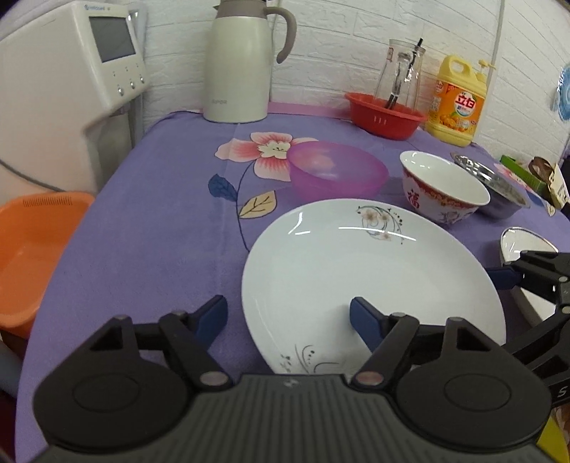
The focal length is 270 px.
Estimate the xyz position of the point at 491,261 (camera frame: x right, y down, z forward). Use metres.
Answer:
(0.213, 0.027, 0.228)

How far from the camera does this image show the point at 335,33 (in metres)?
0.474

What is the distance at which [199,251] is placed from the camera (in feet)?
0.640

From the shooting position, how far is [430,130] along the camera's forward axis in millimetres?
588

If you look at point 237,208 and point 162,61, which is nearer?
point 237,208

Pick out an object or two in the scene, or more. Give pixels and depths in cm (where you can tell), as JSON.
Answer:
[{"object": "white appliance", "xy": [68, 89]}, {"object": "red basket", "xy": [385, 114], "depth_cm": 44.5}, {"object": "orange basin", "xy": [32, 256]}, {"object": "white flowered plate", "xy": [371, 278], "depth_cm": 17.9}, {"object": "cream thermos jug", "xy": [242, 61], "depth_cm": 38.2}, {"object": "yellow detergent bottle", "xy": [458, 103], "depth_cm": 51.2}]

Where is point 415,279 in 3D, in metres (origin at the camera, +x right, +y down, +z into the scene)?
(0.090, 0.032, 0.181)

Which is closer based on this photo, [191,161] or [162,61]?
[191,161]

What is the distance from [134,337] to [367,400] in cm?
7.6

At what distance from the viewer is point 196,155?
32.5cm

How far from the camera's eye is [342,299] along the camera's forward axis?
16.3 centimetres

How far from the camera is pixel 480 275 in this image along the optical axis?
0.160 m

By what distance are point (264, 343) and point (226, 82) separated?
44.5 centimetres

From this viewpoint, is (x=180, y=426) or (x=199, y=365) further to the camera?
(x=199, y=365)

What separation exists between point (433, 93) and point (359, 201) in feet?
2.090

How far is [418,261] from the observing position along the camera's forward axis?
0.190 meters

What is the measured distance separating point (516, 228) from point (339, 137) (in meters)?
0.324

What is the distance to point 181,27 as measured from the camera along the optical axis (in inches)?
15.77
